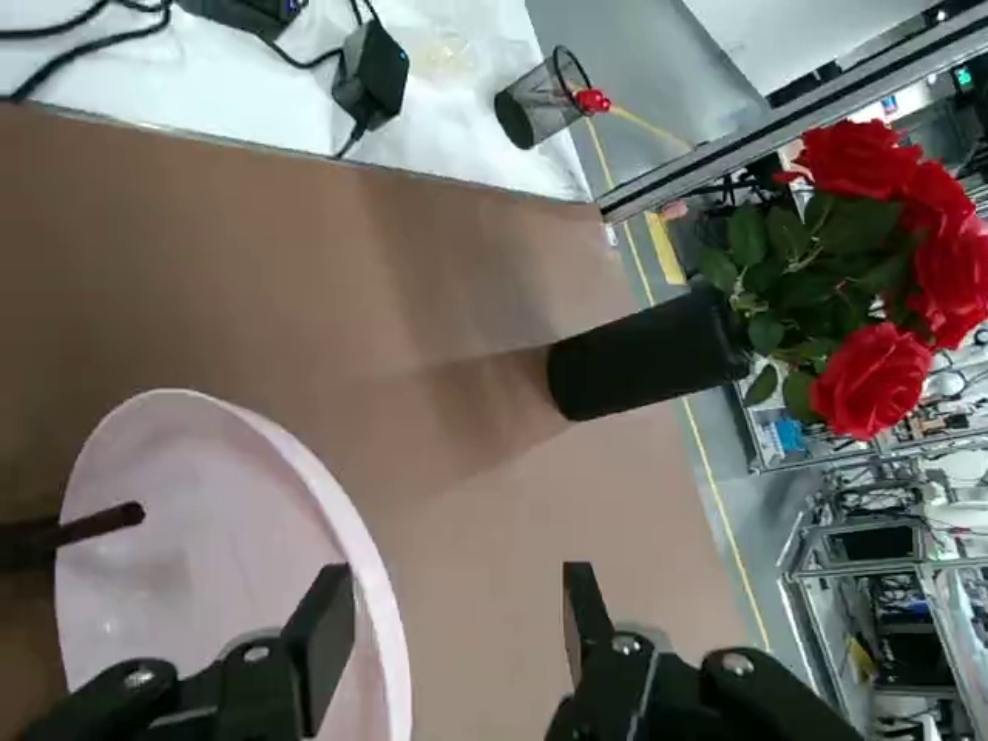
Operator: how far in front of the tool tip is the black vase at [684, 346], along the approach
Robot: 40.5 cm
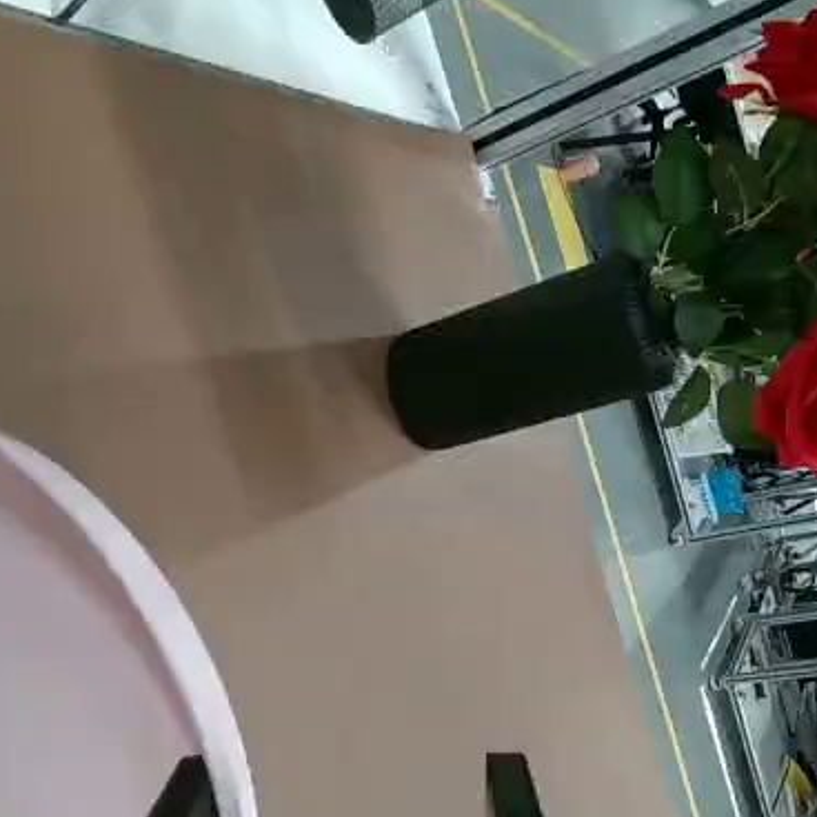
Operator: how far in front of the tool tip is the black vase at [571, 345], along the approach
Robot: 41.7 cm
